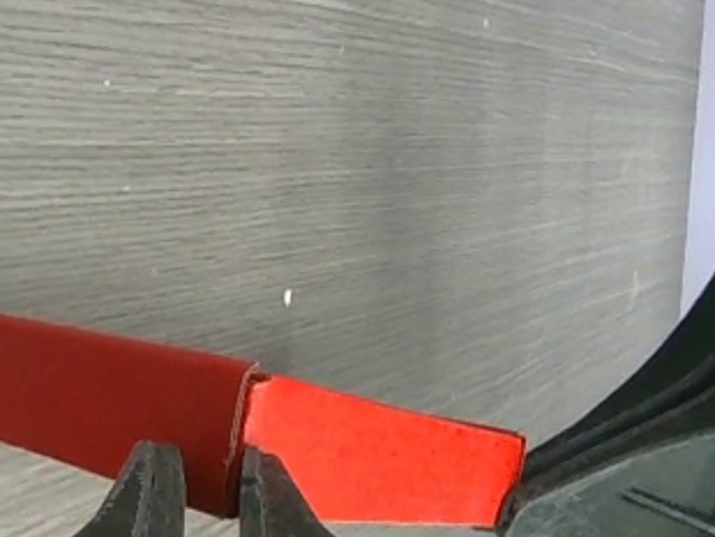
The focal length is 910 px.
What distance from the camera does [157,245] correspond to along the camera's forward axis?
236mm

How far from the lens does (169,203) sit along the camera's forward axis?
24.0 centimetres

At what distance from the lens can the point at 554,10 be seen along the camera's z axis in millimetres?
460

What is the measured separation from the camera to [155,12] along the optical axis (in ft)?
0.76

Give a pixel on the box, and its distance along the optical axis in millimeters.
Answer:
[88,390], 162 millimeters

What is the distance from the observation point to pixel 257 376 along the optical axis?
0.15 meters

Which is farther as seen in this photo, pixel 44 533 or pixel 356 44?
pixel 356 44

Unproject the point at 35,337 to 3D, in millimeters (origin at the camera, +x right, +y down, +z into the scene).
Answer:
(-63, 13, 170)

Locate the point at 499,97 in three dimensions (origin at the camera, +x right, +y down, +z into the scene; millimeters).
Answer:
(60, -73, 414)

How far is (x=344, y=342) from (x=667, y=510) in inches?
4.61

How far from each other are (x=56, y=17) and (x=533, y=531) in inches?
6.94

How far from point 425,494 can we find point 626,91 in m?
0.41

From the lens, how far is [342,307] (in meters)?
0.32

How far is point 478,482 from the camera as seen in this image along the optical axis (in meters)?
0.23

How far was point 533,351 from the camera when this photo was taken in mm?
476

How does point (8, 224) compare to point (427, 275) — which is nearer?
point (8, 224)

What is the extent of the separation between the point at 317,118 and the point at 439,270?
4.13 inches

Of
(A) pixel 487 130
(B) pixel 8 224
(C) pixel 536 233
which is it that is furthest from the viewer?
(C) pixel 536 233
